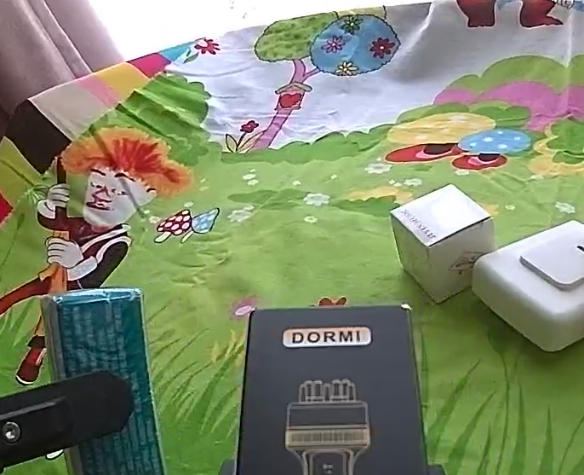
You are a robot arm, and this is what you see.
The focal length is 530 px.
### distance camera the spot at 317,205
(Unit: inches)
Its depth is about 15.2 inches.

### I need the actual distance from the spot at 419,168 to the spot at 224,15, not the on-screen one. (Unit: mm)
That's roughly 433 millimeters.

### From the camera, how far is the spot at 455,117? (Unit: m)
Roughly 0.431 meters.

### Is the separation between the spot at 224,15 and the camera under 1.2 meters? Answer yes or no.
Yes.

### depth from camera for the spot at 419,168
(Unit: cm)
Roughly 38.6 centimeters.

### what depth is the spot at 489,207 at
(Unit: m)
I'd estimate 0.323 meters.

